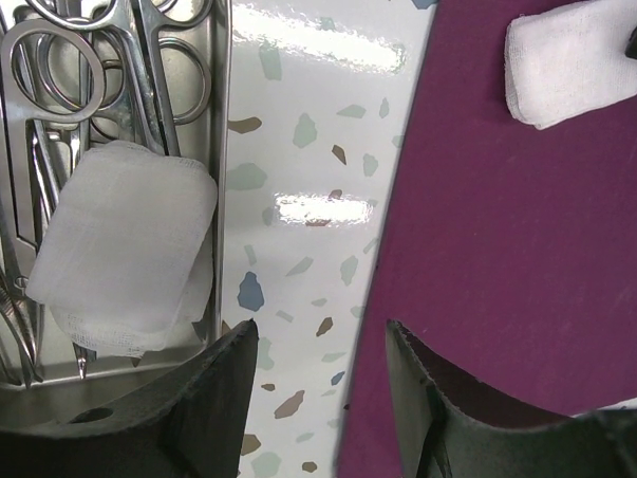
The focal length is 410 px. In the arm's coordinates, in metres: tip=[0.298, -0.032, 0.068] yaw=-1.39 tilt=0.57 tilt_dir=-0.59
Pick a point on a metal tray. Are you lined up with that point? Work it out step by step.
Metal tray: at (57, 399)
Going straight down, the gripper lands at: (275, 260)
Gap right in the image ≈ -0.099 m
Gap up in the image ≈ -0.043 m
Image right, in the arm's axes = (cos(yaw), sin(yaw)) = (cos(-1.39), sin(-1.39)) = (0.180, -0.984)
Image up, in the arm's axes = (-sin(yaw), cos(yaw)) = (0.984, 0.180)
Move = gap right × image right + gap up × image up = -0.099 × (0.180, -0.984) + (-0.043) × (0.984, 0.180) = (-0.060, 0.090) m
New position = tip + move = (0.298, -0.032) + (-0.060, 0.090) = (0.238, 0.058) m
Length of the move = √((-0.060)² + 0.090²) = 0.108 m
Lined up (within 0.02 m)? 0.108 ≥ 0.02, so no
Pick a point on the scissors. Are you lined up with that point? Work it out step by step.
Scissors: at (137, 21)
Going straight down, the gripper lands at: (275, 260)
Gap right in the image ≈ -0.043 m
Gap up in the image ≈ 0.096 m
Image right, in the arm's axes = (cos(yaw), sin(yaw)) = (cos(-1.39), sin(-1.39)) = (0.180, -0.984)
Image up, in the arm's axes = (-sin(yaw), cos(yaw)) = (0.984, 0.180)
Move = gap right × image right + gap up × image up = -0.043 × (0.180, -0.984) + 0.096 × (0.984, 0.180) = (0.087, 0.060) m
New position = tip + move = (0.298, -0.032) + (0.087, 0.060) = (0.385, 0.028) m
Length of the move = √(0.087² + 0.060²) = 0.106 m
Lined up (within 0.02 m)? 0.106 ≥ 0.02, so no
